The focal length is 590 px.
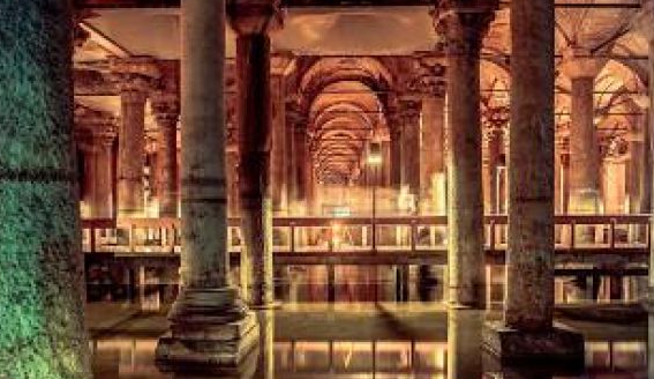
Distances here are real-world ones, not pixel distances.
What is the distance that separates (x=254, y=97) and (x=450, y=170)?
3369 millimetres

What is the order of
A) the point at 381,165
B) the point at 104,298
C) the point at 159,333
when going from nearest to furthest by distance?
the point at 159,333
the point at 104,298
the point at 381,165

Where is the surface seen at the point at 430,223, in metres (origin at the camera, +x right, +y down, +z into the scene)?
(2.23, 0.75, 12.78)

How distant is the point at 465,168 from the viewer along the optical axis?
30.1 feet

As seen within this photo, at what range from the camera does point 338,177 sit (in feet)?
196

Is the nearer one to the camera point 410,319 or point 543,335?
point 543,335

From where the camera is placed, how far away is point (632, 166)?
21.8m

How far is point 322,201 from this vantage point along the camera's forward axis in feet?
85.9

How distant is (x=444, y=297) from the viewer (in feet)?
36.1

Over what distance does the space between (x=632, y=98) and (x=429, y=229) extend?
9997 millimetres

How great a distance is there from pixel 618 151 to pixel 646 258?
17.7m

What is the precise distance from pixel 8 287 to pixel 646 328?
796 cm

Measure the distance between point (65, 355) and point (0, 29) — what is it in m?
1.28

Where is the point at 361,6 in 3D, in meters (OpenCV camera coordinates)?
(0.64, -3.40, 11.33)

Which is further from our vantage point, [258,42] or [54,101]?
[258,42]

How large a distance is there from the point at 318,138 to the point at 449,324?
27678mm

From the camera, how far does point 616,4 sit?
10772 mm

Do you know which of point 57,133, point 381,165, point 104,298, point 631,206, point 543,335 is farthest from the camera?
point 381,165

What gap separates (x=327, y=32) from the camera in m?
13.4

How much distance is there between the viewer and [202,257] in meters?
6.42

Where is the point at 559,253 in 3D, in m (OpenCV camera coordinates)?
(4.86, 1.35, 12.38)

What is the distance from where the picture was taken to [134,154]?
1613cm

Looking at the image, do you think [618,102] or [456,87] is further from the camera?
[618,102]
